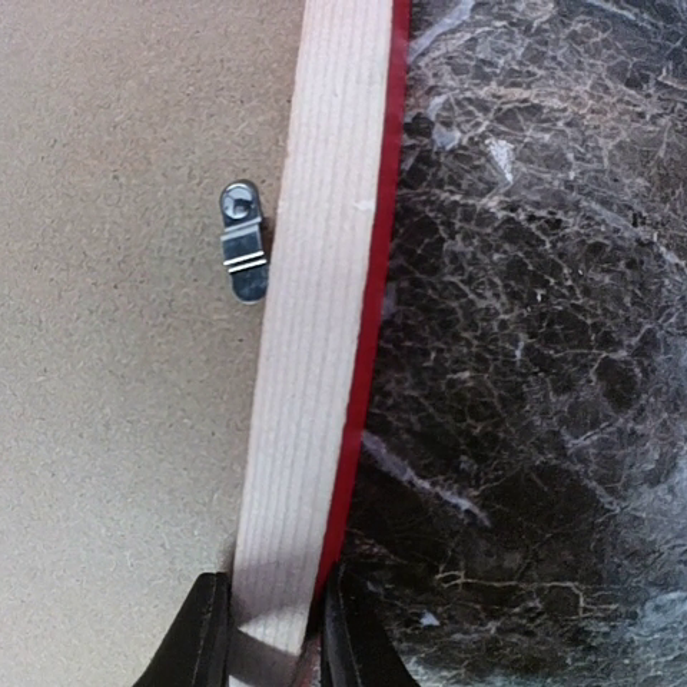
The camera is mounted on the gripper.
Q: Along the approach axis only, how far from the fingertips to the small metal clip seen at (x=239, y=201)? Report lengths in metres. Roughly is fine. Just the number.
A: 0.03
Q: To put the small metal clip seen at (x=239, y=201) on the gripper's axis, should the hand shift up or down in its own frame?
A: up
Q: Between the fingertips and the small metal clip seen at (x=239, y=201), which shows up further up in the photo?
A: the small metal clip seen at (x=239, y=201)
